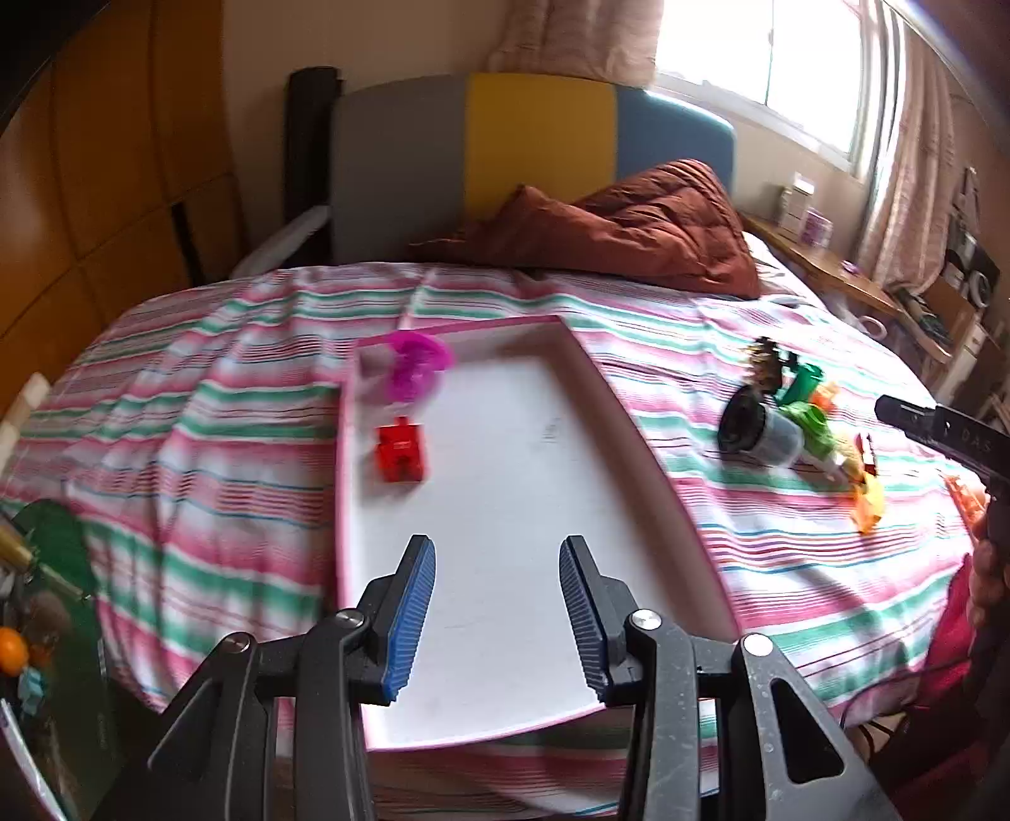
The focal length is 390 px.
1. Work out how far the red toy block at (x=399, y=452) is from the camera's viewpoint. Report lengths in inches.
9.5
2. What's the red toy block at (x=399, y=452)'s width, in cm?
3.4
